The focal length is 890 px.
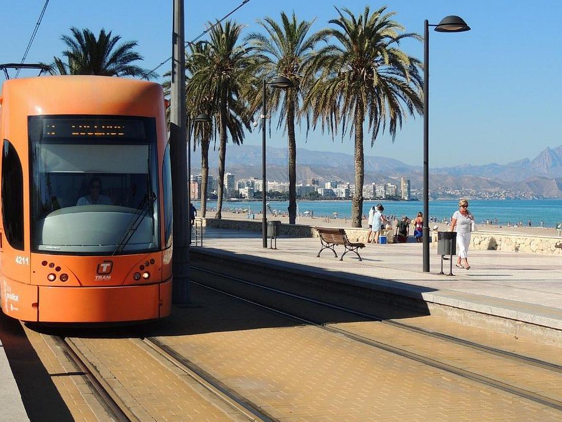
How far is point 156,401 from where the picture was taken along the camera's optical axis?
318 inches

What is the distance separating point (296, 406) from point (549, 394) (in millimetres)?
2477

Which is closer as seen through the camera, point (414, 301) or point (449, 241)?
point (414, 301)

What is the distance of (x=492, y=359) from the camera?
34.0 ft

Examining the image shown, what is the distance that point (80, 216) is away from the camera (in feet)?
36.9

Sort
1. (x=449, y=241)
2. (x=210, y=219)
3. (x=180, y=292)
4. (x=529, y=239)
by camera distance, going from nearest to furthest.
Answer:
(x=180, y=292), (x=449, y=241), (x=529, y=239), (x=210, y=219)

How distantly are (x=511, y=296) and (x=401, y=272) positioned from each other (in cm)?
531

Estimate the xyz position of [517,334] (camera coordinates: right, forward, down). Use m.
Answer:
(3.25, 12.14, 1.69)

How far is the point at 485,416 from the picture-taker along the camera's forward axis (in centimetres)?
748

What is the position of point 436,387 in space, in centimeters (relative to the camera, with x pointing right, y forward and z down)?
(152, 867, 172)

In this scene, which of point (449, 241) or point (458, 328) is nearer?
point (458, 328)

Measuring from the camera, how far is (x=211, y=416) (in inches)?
295

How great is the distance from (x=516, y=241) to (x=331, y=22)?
13.0 m

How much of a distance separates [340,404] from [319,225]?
56644mm

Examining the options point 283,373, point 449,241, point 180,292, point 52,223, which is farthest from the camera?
point 449,241

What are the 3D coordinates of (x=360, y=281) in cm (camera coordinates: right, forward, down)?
(153, 1704, 134)

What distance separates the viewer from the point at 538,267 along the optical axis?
898 inches

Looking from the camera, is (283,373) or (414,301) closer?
(283,373)

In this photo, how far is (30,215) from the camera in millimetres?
11215

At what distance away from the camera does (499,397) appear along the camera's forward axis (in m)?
8.20

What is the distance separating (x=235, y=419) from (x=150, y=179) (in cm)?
496

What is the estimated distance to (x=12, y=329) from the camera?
12.7 metres

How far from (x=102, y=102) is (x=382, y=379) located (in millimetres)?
5328
